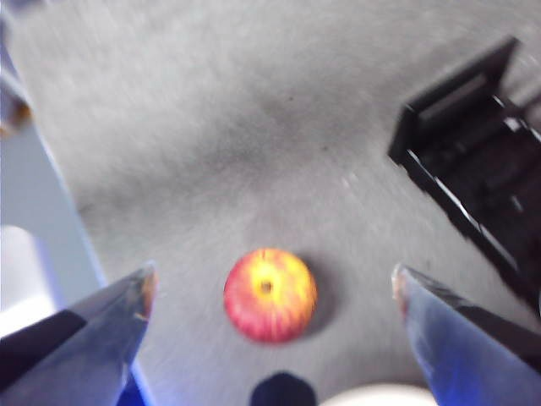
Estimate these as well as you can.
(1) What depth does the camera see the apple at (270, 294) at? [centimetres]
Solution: Its depth is about 27.1 cm.
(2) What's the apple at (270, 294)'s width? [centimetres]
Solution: 6.8 cm wide.
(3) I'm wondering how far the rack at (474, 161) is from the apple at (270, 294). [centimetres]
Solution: Straight line: 21.9 cm.
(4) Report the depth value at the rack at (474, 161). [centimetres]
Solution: It's about 34.1 cm away.
